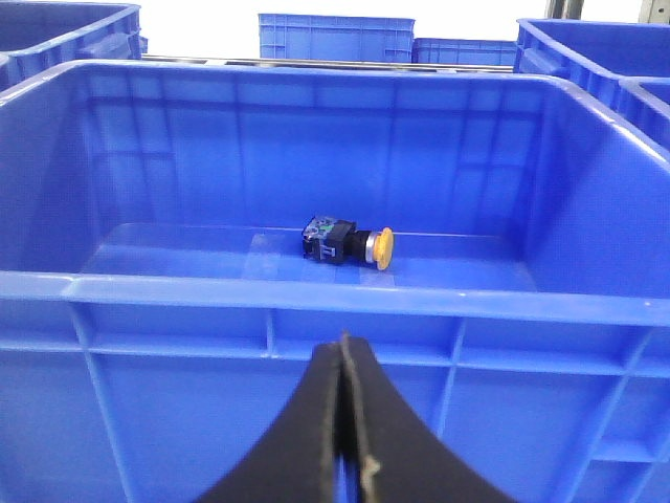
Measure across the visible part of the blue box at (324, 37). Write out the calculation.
True size ≈ 41.0 cm
Edge pixels: (260, 35), (412, 40)
Size in pixels = √((412 - 260)² + (40 - 35)²) = 152 px
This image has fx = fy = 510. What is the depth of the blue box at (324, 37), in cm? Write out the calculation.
Distance from the camera = focal length · true size / size in pixels = 510 · 41.0 / 152 = 137.6 cm
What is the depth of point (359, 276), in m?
0.46
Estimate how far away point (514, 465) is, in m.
0.23
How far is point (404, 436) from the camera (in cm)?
7.6
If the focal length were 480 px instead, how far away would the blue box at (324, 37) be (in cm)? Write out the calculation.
Distance from the camera = focal length · true size / size in pixels = 480 · 41.0 / 152 = 129.5 cm
